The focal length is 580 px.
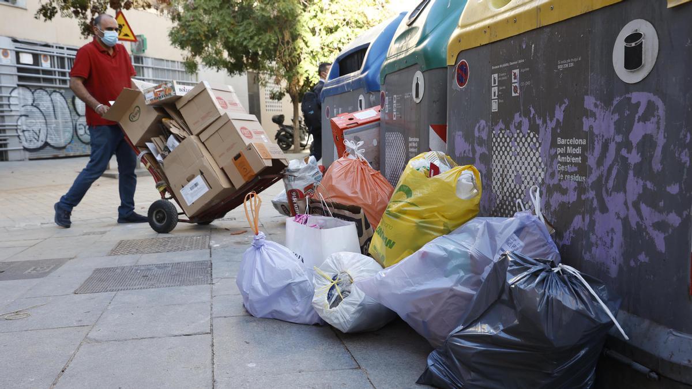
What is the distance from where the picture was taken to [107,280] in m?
3.71

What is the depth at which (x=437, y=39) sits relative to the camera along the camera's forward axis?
3330 mm

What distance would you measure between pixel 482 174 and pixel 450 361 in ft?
3.48

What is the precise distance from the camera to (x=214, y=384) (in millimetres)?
2182

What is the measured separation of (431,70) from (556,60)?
124 cm

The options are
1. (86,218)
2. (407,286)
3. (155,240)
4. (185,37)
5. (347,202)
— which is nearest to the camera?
(407,286)

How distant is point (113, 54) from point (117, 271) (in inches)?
107

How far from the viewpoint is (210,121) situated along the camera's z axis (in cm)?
478

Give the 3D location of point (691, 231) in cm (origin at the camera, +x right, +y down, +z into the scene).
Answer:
(98, 11, 164)

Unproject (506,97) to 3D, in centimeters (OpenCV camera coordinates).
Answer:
(70, -43, 253)

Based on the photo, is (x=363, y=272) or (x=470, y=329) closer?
(x=470, y=329)

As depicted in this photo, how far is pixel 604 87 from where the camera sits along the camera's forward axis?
1931 millimetres

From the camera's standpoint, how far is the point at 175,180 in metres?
4.98

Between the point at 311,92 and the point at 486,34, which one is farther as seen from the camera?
the point at 311,92

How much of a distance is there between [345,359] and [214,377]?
1.74 feet

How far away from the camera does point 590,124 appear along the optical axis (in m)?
2.01

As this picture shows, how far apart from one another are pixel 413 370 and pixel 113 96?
179 inches

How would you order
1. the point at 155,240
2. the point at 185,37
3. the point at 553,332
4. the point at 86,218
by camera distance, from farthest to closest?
the point at 185,37 > the point at 86,218 > the point at 155,240 > the point at 553,332

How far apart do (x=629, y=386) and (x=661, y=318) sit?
281mm

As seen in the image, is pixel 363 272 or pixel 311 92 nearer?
pixel 363 272

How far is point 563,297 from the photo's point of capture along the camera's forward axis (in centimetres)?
177

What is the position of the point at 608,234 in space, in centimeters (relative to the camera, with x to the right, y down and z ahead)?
(89, 13, 196)

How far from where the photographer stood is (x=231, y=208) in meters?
5.18
